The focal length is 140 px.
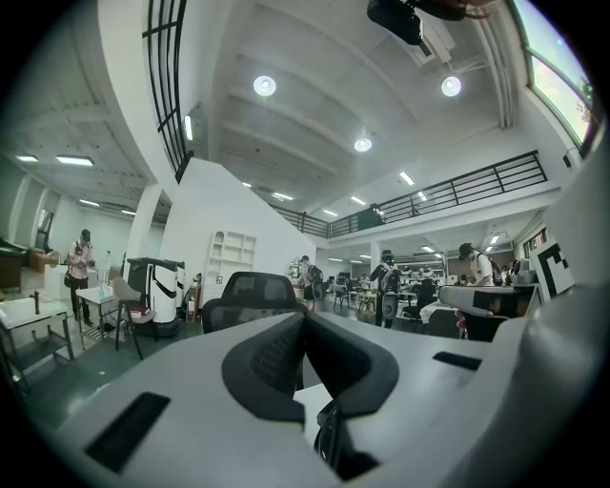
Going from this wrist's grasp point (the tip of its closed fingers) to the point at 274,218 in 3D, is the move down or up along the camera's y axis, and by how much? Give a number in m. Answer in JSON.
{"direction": "up", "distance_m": 0.656}

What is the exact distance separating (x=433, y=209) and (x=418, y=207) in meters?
0.462

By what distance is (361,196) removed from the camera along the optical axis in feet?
21.486

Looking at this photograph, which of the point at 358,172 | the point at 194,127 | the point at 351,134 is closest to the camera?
the point at 194,127

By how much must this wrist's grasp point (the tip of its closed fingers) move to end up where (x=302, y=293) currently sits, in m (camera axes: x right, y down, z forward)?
(-0.034, 1.396, 3.642)

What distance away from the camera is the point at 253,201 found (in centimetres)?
382.1

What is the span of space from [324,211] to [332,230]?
1.278 metres

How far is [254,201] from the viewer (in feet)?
12.667

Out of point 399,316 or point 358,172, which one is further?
point 358,172

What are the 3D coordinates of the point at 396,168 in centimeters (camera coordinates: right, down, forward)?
(369.0, -284.8, 485.7)

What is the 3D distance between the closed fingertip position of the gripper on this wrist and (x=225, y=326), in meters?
0.694

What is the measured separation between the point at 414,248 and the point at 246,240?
613.9cm

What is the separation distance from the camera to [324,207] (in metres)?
7.190

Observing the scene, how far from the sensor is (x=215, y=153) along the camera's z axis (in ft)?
17.068

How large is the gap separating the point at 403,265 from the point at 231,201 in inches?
226.88

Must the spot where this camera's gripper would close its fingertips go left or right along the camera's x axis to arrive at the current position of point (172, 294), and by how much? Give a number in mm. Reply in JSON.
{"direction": "left", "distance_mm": 2063}

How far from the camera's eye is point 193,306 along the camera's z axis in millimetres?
2307

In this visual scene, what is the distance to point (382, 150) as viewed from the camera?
4.919 meters

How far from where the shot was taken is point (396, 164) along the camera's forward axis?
4.780 meters

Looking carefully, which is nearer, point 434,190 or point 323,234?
point 434,190

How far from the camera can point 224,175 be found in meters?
3.496

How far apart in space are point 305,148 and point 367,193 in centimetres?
349.9

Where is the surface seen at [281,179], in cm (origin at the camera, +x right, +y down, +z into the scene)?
(-111.8, -305.8, 703.0)

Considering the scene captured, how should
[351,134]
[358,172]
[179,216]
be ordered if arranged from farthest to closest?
[358,172] → [351,134] → [179,216]

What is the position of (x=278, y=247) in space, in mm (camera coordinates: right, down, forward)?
(-702, 225, 4048)

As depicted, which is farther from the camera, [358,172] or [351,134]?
[358,172]

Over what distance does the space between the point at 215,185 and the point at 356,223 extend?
5092 mm
